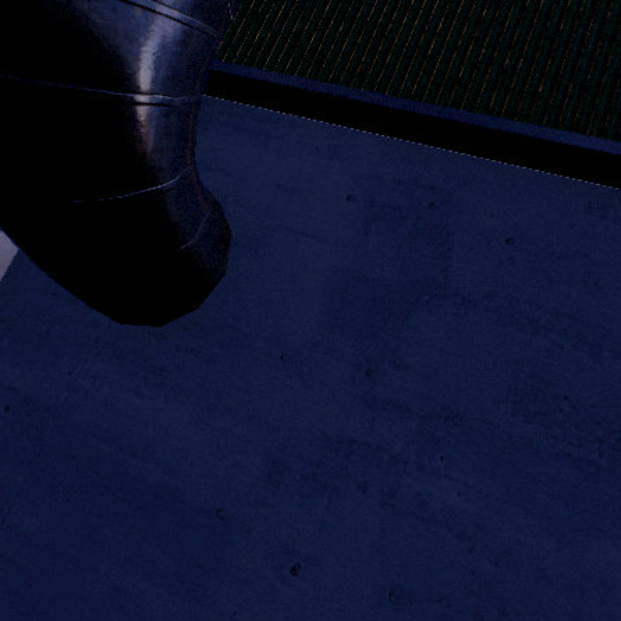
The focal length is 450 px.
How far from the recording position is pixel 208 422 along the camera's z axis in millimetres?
2556

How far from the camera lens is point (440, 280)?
242 centimetres

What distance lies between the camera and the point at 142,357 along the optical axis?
278 cm

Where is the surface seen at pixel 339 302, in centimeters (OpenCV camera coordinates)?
(17, -5, 255)

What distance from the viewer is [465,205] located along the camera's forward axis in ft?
8.22

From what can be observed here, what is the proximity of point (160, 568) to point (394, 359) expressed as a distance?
63.9 inches

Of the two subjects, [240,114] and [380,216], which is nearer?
[380,216]

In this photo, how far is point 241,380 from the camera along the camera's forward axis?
2.57m

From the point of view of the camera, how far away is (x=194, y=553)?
2380mm

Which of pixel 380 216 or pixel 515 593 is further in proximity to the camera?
pixel 380 216

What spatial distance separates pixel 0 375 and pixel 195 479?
149 cm

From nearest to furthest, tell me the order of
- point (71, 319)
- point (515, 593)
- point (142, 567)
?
point (515, 593) < point (142, 567) < point (71, 319)

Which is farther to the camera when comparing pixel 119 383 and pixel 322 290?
pixel 119 383

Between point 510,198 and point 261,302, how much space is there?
5.14 ft

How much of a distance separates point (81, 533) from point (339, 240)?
2157 millimetres

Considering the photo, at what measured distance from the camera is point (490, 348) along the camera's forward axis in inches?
88.7

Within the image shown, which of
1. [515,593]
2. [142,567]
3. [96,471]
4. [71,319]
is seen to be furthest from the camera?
[71,319]

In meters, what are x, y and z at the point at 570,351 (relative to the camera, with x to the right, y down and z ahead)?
(1.33, 0.21, 2.14)

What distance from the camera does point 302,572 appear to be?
86.9 inches

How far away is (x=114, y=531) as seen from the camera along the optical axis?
2.53 metres

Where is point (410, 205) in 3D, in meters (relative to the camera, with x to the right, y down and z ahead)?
(0.60, -0.63, 2.60)

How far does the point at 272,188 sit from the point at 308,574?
7.19 feet

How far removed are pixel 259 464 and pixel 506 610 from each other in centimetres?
136
